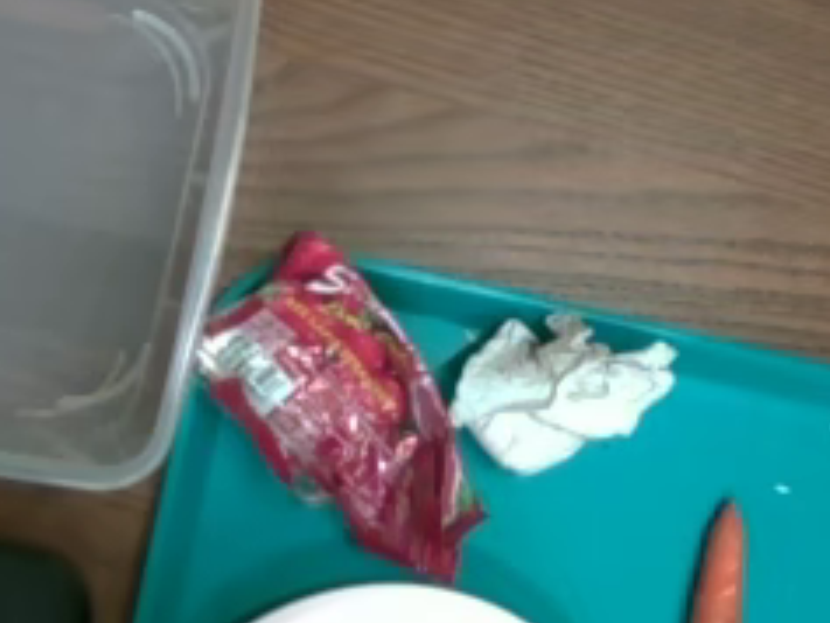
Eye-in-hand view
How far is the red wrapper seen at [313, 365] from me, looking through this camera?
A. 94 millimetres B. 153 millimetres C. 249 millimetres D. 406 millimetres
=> D.
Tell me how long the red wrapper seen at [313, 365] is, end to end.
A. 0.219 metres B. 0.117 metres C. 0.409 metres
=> B.
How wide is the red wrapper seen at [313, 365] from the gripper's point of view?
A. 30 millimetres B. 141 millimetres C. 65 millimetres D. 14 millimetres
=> C.
